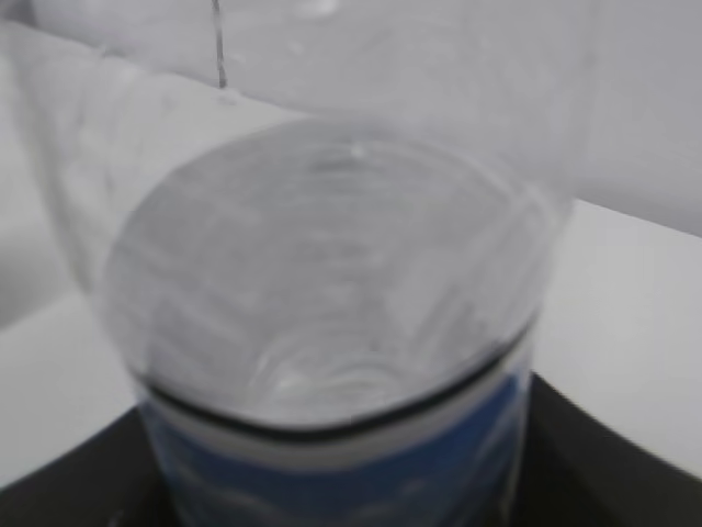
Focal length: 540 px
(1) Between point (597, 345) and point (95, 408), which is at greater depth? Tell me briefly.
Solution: Farther: point (597, 345)
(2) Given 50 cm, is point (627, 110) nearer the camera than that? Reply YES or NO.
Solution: YES.
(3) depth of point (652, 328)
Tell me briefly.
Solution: 21.5 cm or so.
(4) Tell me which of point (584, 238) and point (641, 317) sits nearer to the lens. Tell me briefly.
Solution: Should be point (641, 317).
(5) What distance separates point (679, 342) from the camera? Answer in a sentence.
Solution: I'd say 21.0 cm.
